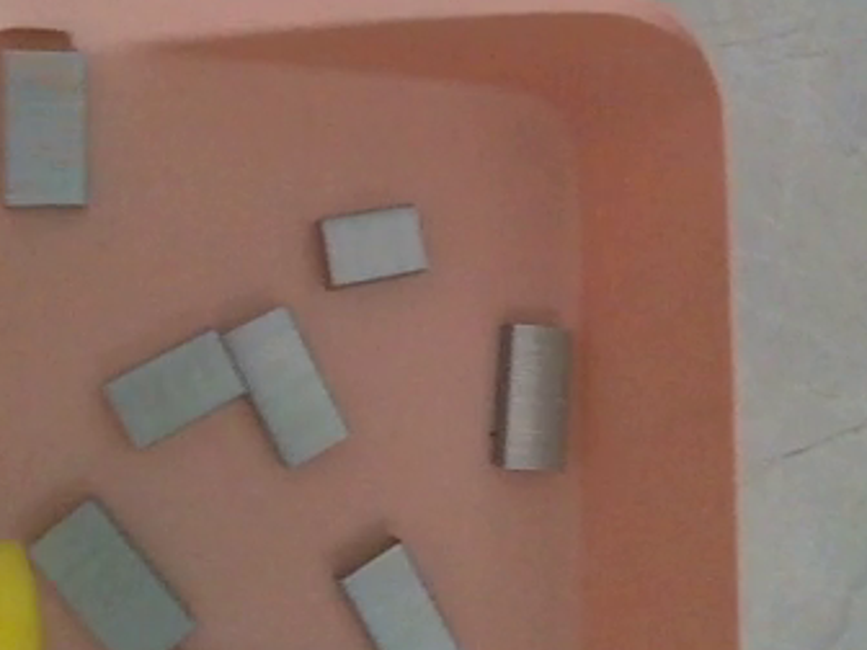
[request] Which way is the pink tray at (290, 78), left or right of the gripper jaws?
A) left B) right
[reply] A
[request] As the gripper's camera sees it, which way, up or down, to aim at the pink tray?
A) down B) up
[reply] B
